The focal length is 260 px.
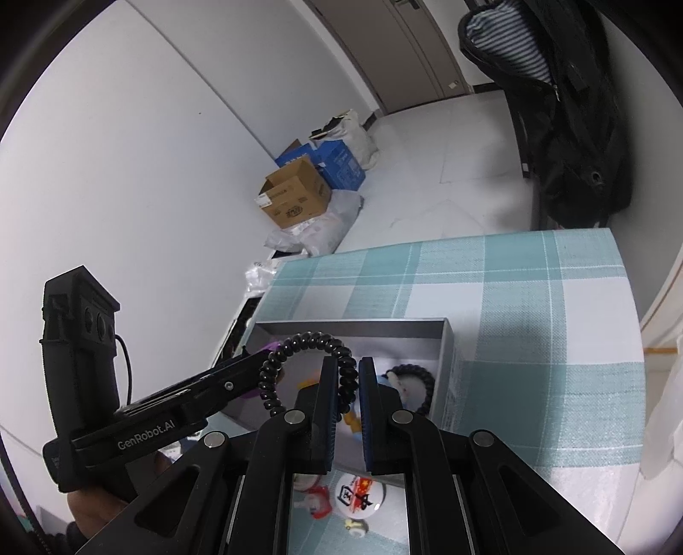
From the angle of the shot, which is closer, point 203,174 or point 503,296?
point 503,296

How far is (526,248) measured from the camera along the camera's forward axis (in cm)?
20.1

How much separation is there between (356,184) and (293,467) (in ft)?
4.604

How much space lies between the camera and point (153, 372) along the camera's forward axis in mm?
769

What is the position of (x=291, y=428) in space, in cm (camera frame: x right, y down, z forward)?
(-1.7, 4.0, 7.2)

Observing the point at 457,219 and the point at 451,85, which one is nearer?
the point at 457,219

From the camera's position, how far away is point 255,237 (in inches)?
45.07

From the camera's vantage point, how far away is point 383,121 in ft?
6.349

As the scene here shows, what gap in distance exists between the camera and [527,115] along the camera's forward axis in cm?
24.8

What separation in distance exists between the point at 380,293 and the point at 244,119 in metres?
1.290

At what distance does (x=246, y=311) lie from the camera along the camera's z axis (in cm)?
108.2

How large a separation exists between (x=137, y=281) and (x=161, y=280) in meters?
0.099

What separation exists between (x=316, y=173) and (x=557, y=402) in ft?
3.816

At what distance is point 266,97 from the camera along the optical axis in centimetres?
110.7

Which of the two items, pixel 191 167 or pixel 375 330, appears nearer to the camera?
pixel 375 330

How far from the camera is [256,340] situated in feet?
0.787

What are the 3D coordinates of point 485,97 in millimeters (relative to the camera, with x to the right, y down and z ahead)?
(1047, -1518, 1368)
